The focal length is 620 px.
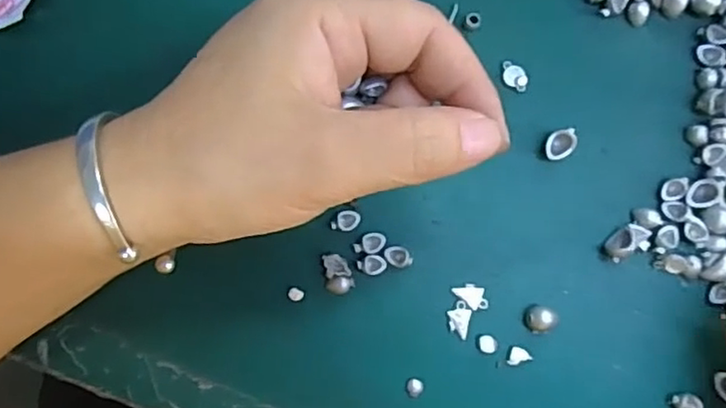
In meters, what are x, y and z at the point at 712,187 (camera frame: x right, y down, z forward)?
(0.127, -0.006, 0.254)

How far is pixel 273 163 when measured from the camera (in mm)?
155

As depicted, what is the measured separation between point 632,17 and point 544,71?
3.9cm

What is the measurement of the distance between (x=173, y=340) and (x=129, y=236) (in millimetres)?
83

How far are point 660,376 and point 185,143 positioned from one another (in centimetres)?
20.1

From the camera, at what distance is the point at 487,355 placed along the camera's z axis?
24.9 centimetres

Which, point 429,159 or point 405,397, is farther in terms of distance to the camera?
point 405,397

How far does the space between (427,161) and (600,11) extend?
5.23 inches

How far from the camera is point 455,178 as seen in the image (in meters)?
0.252

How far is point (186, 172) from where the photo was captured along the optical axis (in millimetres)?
160

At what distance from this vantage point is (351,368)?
246mm

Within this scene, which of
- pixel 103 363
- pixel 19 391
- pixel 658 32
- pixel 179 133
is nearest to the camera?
pixel 179 133

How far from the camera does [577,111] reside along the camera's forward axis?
0.844 feet

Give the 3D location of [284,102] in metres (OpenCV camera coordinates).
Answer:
(-0.021, -0.026, 0.159)

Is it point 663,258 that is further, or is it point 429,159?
point 663,258

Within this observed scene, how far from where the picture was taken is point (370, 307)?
0.246m

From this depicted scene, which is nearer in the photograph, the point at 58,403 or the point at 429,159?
the point at 429,159

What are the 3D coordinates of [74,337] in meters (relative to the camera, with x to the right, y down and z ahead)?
(-0.117, 0.054, 0.237)

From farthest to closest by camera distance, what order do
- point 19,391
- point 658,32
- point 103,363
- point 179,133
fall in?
point 19,391, point 658,32, point 103,363, point 179,133

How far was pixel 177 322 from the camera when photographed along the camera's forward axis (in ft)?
0.788

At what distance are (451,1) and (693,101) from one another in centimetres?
10.0

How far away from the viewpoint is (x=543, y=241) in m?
0.255

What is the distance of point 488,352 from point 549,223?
5.5 centimetres
